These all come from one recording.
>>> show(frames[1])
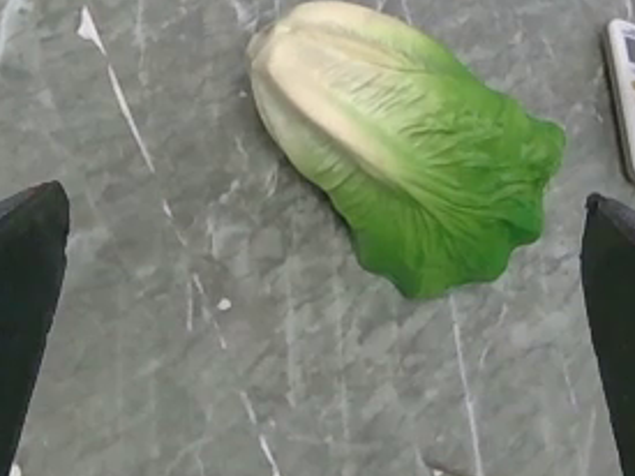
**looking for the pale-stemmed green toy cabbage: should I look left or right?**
Right

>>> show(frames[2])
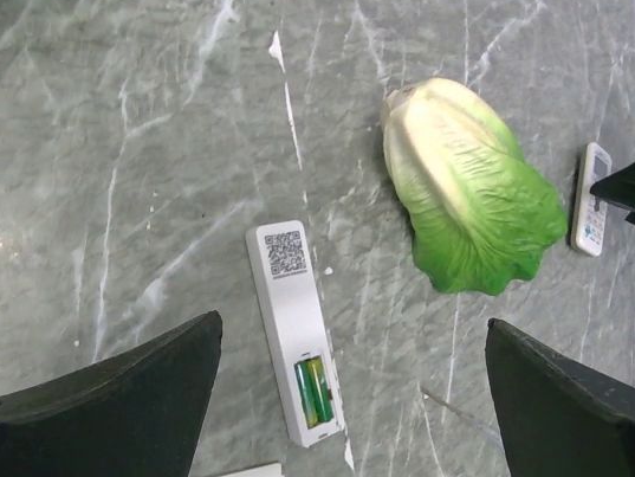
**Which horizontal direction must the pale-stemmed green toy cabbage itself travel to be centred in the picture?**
Left

